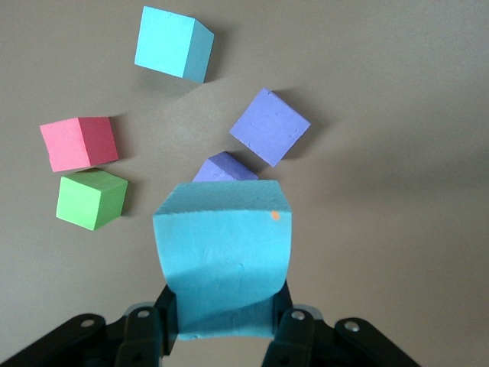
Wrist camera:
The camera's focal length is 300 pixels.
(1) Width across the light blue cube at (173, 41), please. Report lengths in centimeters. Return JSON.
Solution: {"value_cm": 8.0}
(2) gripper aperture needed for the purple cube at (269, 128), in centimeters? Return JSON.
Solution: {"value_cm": 6.0}
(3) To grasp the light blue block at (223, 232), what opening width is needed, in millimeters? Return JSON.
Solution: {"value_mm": 56}
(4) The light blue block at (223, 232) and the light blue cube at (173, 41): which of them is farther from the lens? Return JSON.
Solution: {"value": "light blue cube"}
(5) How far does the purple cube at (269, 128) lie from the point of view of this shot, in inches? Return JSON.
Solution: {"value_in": 12.1}
